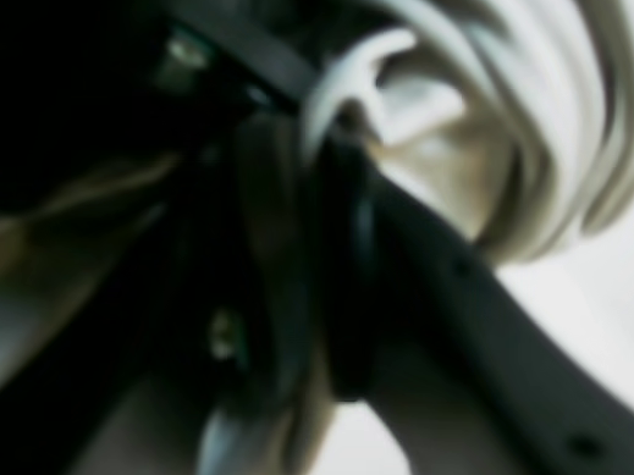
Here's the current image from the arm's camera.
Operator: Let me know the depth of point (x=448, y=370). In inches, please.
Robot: Roughly 3 inches.
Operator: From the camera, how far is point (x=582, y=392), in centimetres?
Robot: Roughly 7 centimetres.
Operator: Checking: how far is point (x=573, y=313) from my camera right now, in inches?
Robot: Roughly 8 inches.
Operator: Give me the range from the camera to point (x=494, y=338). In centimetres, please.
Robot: Roughly 7 centimetres.
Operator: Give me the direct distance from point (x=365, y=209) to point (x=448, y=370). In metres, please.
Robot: Roughly 0.03 metres.
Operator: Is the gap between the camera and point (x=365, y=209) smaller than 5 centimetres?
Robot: No.
